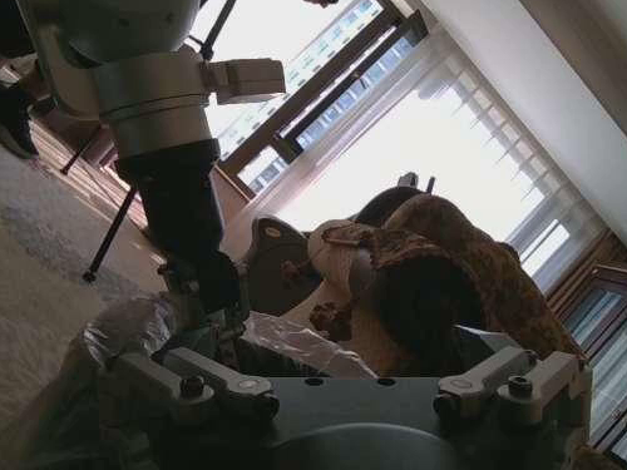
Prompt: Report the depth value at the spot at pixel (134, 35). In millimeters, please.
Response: 283 mm.

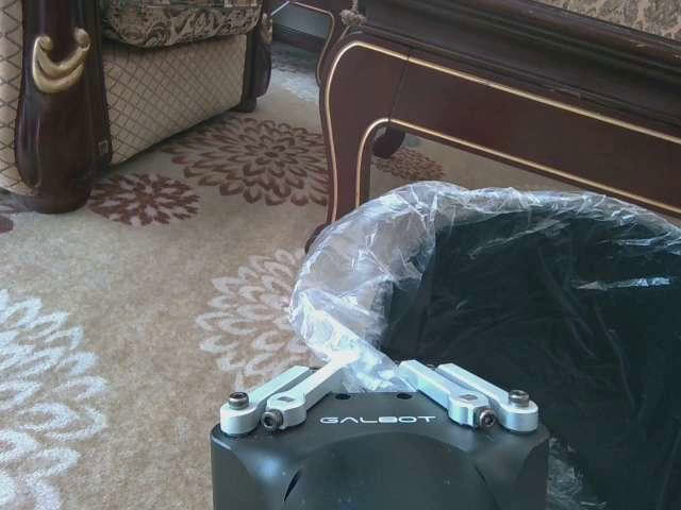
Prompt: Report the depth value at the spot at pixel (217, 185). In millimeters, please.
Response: 997 mm.

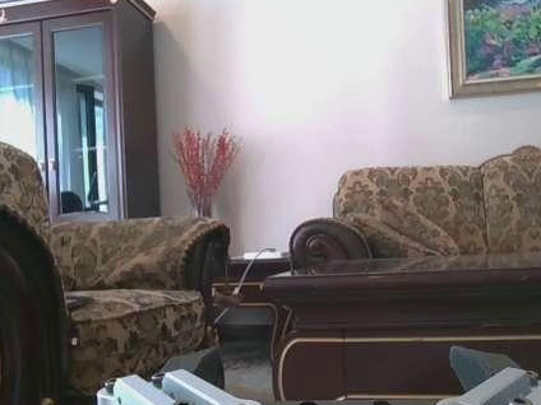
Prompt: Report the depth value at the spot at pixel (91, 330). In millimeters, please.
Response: 968 mm.

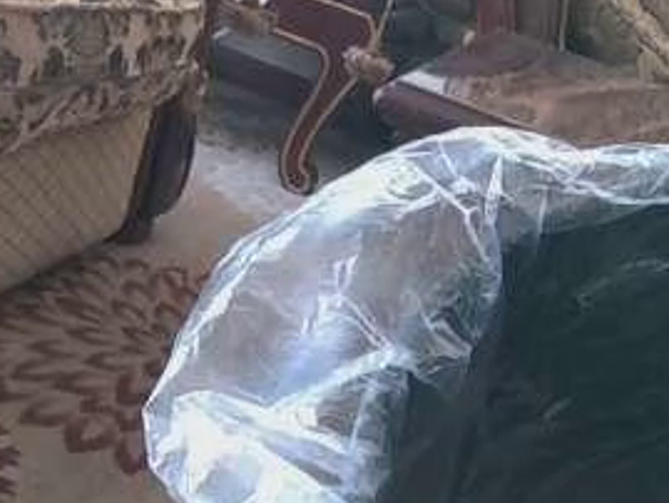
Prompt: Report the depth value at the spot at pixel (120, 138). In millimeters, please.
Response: 1349 mm.

